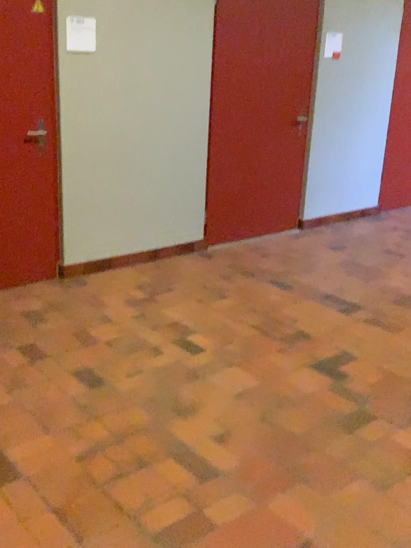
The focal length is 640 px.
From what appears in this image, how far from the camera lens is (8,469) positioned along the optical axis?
2354mm

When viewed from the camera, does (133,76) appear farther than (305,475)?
Yes

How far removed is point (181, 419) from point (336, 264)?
2353 mm

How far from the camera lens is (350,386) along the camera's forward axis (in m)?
3.17

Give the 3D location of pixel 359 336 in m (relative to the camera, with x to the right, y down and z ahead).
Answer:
(0.88, 0.35, 3.70)

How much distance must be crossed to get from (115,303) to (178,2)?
2140 mm

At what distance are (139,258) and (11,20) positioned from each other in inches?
73.4

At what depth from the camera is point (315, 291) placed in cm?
424

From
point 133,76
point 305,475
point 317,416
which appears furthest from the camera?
point 133,76

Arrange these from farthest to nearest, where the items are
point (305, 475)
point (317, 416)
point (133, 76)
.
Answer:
point (133, 76)
point (317, 416)
point (305, 475)

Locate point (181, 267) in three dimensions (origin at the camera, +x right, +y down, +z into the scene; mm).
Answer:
(-176, -48, 4578)

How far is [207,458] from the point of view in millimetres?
2494

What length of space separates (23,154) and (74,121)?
41 cm

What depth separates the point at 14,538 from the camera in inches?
80.9

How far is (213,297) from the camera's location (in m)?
4.11

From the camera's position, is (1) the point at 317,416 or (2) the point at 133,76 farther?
(2) the point at 133,76

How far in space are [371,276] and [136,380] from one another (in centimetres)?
212

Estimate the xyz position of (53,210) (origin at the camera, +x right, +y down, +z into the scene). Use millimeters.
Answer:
(-1018, -421, 4196)

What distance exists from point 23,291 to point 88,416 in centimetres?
162

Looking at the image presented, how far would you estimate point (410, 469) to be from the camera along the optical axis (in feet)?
8.24

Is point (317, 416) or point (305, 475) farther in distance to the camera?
point (317, 416)

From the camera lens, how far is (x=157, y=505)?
2.23 meters

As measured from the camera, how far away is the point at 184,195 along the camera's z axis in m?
4.87
